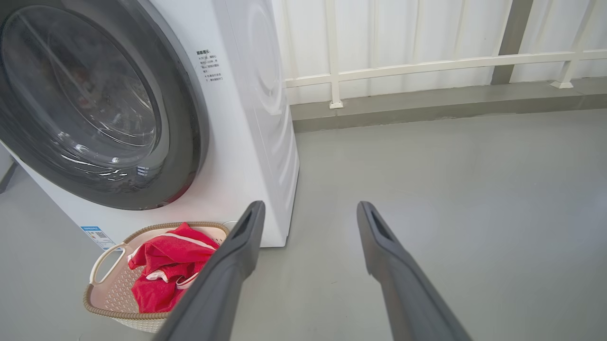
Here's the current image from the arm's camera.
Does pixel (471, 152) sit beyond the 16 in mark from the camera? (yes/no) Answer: Yes
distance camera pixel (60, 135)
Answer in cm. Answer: About 49.8 cm.
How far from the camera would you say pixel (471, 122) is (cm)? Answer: Close to 112.3 cm.
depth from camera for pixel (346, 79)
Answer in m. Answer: About 1.246 m from the camera.
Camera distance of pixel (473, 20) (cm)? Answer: I'd say 106.5 cm.
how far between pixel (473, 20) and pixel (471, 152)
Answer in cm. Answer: I'd say 68.4 cm.
